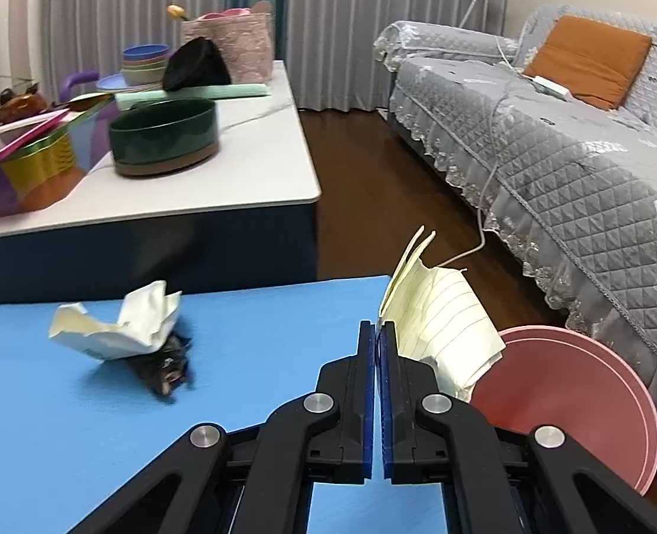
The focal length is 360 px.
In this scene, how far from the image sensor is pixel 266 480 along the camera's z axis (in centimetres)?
5.9

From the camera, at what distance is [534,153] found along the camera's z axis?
2.248 feet

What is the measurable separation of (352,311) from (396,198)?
945 millimetres

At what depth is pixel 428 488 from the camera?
21.6 centimetres

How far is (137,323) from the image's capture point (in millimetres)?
317

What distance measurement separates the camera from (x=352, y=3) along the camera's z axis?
1.675m

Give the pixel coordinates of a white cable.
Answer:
(479, 211)

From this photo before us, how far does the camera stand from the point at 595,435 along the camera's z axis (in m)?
0.332

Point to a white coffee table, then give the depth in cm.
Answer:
[237,175], 37.0 cm

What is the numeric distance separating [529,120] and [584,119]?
0.212m

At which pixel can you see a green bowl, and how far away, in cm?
(164, 137), 34.6 cm

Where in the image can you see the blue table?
(25, 447)

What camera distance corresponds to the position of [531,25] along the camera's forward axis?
1333mm

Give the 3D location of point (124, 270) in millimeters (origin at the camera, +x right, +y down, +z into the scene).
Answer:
(-215, 7, 339)

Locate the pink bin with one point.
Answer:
[585,388]

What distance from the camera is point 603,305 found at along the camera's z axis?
1.767 feet

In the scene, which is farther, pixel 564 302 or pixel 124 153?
pixel 564 302

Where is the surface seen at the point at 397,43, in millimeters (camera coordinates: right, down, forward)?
(289, -1014, 1409)

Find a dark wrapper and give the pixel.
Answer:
(166,367)

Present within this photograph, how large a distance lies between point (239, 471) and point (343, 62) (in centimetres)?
222.9

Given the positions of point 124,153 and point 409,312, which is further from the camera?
point 124,153

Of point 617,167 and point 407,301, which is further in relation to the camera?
point 617,167

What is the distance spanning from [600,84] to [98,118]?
1448 mm
